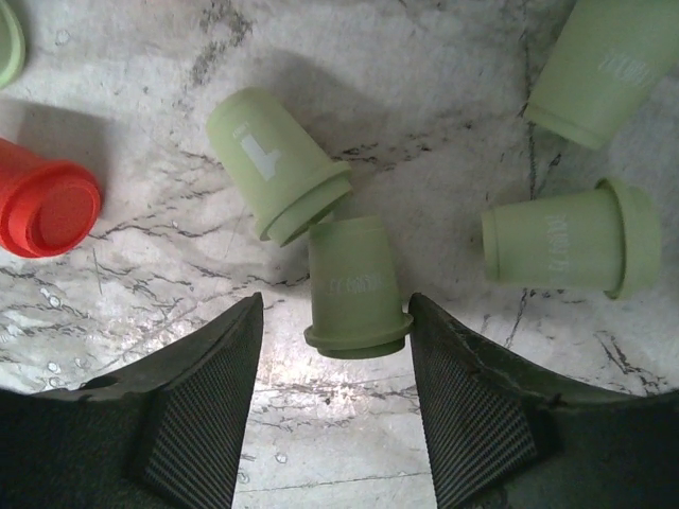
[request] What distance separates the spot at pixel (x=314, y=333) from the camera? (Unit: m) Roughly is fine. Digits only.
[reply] 0.13
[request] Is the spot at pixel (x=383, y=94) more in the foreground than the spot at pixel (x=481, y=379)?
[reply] No.
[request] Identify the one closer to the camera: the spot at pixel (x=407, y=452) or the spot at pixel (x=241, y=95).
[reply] spot at pixel (x=241, y=95)
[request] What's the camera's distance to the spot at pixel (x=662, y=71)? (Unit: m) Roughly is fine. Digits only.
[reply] 0.11
